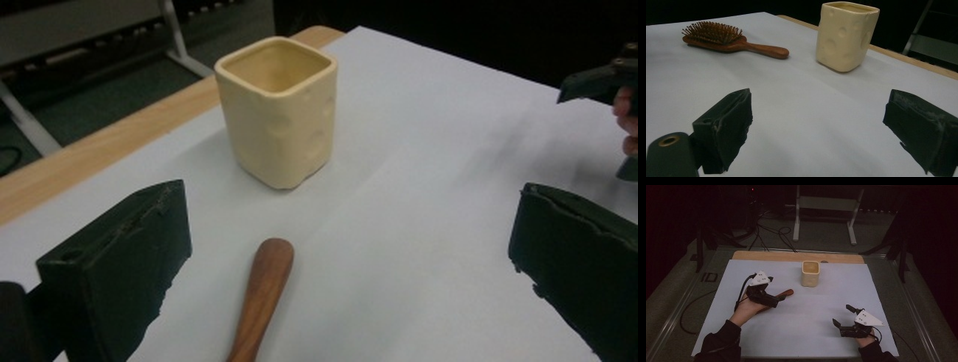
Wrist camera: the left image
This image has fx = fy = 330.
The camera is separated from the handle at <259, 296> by 23.1 cm.
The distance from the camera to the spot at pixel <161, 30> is 202.7 cm.
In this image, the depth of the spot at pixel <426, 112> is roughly 41.5 cm.
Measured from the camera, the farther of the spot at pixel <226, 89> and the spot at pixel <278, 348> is the spot at pixel <226, 89>.
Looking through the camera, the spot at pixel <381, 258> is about 27.3 cm away.
